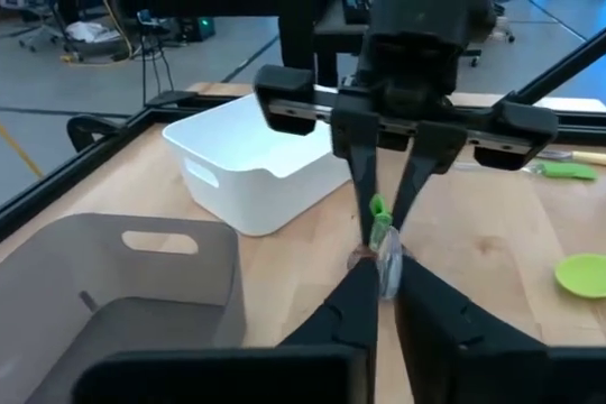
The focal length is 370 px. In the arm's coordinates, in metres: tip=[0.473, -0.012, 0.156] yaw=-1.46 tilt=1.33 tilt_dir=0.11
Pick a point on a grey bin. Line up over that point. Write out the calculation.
Grey bin: at (91, 299)
Going straight down, the gripper lands: below the picture
Gap right in the picture: about -0.205 m
Gap up in the picture: about 0.108 m
Picture right, in the arm's axes = (cos(yaw), sin(yaw)) = (cos(-1.46), sin(-1.46)) = (0.111, -0.994)
Picture up, in the arm's axes = (-sin(yaw), cos(yaw)) = (0.994, 0.111)
Move = gap right * picture right + gap up * picture up = -0.205 * (0.111, -0.994) + 0.108 * (0.994, 0.111) = (0.085, 0.216) m
Goal = tip + move = (0.473, -0.012) + (0.085, 0.216) = (0.558, 0.204) m
Distance to move = sqrt(0.085^2 + 0.216^2) = 0.232 m
Lined up before moving (within 0.02 m)? 0.232 >= 0.02, so no
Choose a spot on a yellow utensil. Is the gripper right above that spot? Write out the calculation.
Yellow utensil: at (595, 275)
Going straight down, the gripper lands: below the picture
Gap right in the picture: about 0.193 m
Gap up in the picture: about 0.133 m
Picture right, in the arm's axes = (cos(yaw), sin(yaw)) = (cos(-1.46), sin(-1.46)) = (0.111, -0.994)
Picture up, in the arm's axes = (-sin(yaw), cos(yaw)) = (0.994, 0.111)
Move = gap right * picture right + gap up * picture up = 0.193 * (0.111, -0.994) + 0.133 * (0.994, 0.111) = (0.154, -0.177) m
Goal = tip + move = (0.473, -0.012) + (0.154, -0.177) = (0.627, -0.189) m
Distance to move = sqrt(0.154^2 + (-0.177)^2) = 0.235 m
Lined up (within 0.02 m)? 0.235 >= 0.02, so no
